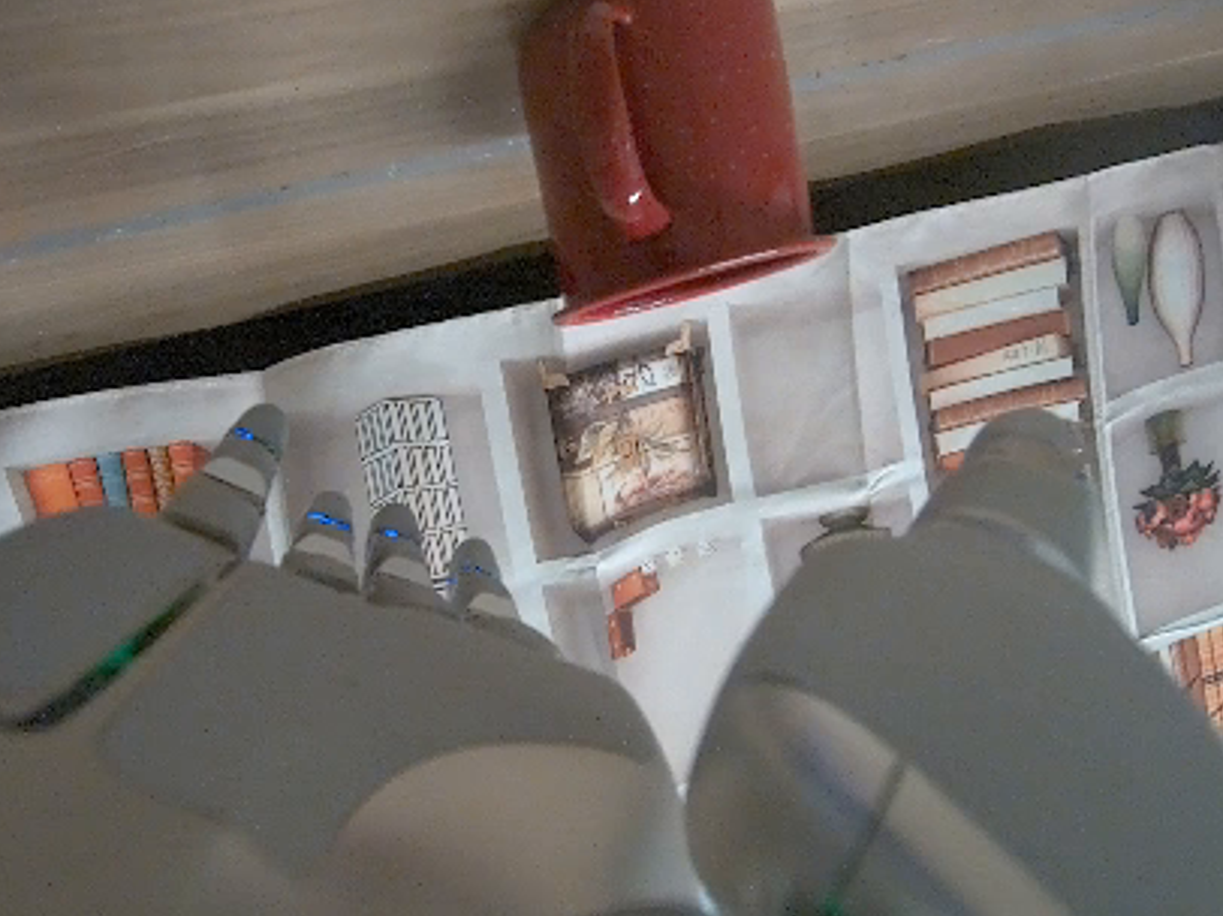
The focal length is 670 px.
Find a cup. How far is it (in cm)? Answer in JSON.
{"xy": [664, 137], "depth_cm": 17.7}
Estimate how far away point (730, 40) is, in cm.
17.8
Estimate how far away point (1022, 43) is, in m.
0.330
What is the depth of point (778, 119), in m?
0.185
